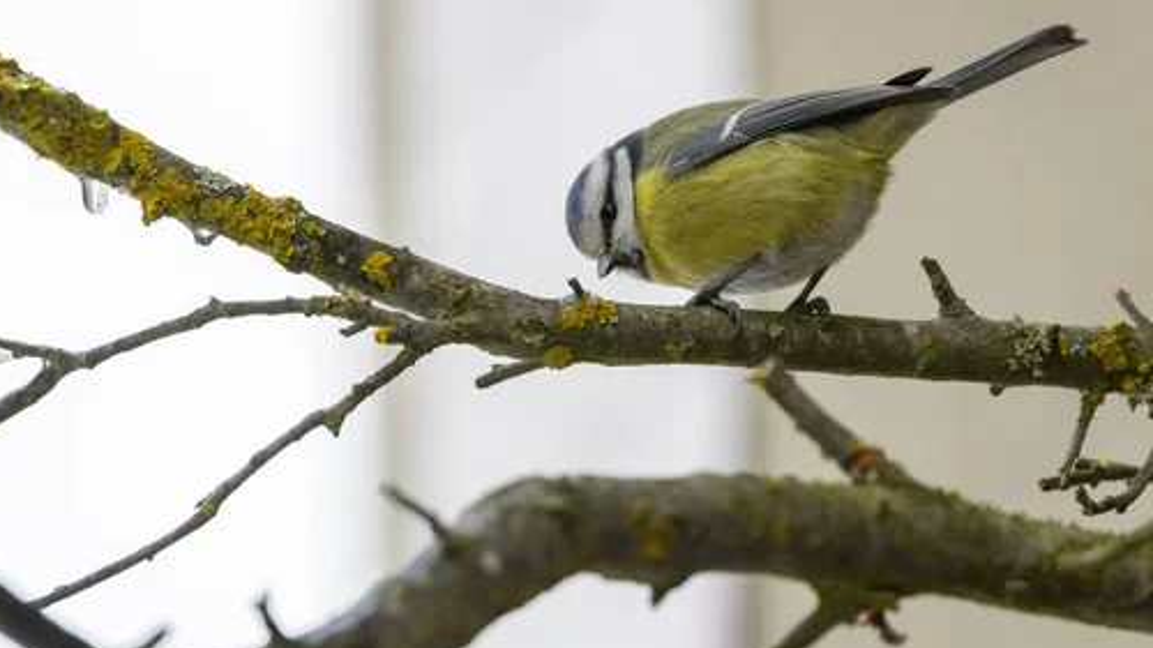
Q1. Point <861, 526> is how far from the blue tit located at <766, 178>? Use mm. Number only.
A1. 227

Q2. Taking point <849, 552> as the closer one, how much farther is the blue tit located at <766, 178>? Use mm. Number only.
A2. 217

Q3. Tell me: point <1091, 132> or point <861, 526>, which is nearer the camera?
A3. point <861, 526>

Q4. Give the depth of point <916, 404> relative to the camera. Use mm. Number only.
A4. 673

